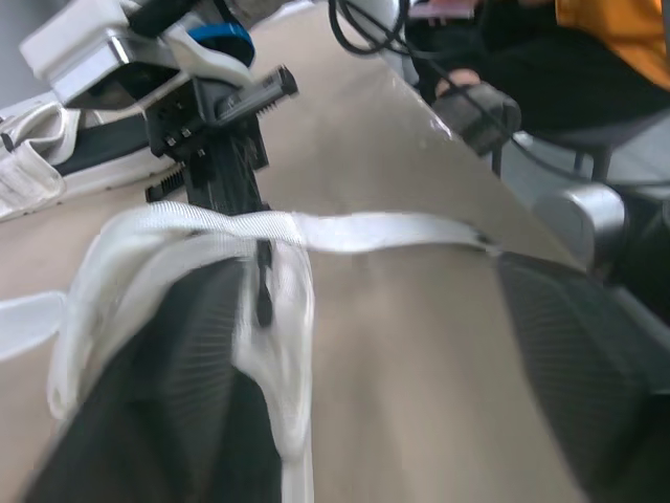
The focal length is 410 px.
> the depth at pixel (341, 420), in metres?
I'd say 0.149 m.
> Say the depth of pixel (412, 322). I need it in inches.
Close to 6.7 in.
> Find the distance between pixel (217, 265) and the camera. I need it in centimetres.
It's about 8.5 cm away.
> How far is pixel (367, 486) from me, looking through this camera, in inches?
Estimated at 5.2 in.
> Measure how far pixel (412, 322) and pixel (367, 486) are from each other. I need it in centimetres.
The distance is about 6.4 cm.
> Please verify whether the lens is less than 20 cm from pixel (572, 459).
yes
